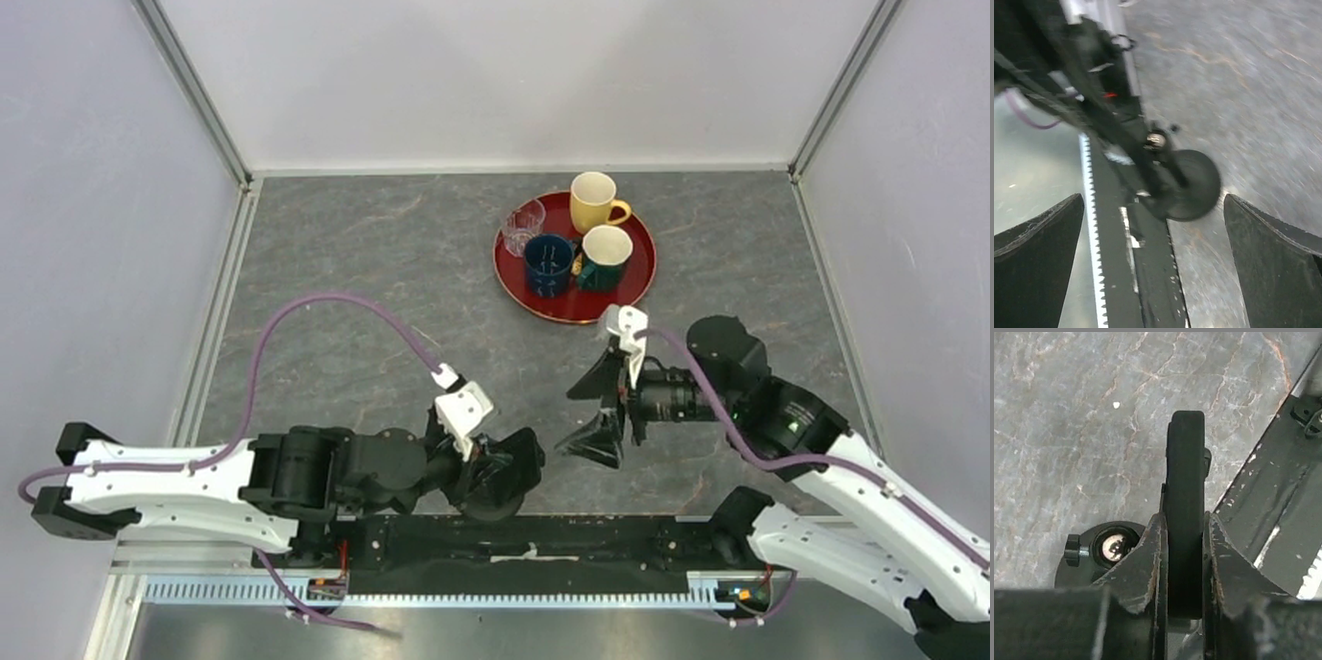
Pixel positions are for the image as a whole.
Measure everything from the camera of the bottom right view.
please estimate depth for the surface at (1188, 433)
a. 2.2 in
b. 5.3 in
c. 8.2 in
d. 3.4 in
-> b
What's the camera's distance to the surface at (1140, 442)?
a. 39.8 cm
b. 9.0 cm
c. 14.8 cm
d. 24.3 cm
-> a
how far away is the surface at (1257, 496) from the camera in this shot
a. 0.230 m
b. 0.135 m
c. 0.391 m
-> c
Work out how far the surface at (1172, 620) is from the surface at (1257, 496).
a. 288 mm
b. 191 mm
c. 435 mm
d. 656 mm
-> a
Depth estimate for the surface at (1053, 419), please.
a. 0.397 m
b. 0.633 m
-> a
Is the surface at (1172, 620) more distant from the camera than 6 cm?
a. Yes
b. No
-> a
